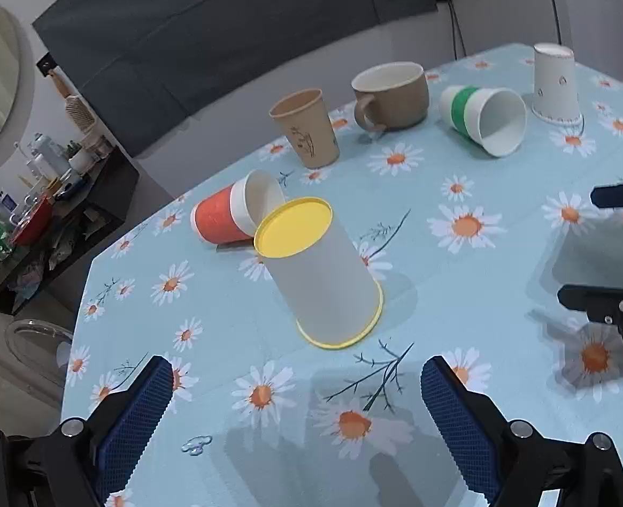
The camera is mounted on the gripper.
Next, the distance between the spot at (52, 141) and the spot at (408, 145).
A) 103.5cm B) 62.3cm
A
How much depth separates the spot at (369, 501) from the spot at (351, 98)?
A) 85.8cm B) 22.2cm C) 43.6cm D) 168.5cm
A
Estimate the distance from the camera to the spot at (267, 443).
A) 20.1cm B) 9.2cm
A
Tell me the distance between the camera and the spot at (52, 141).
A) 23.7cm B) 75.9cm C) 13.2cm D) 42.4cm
B
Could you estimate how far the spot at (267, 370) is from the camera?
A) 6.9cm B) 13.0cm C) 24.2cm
C
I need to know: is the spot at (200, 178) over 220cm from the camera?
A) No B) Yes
A
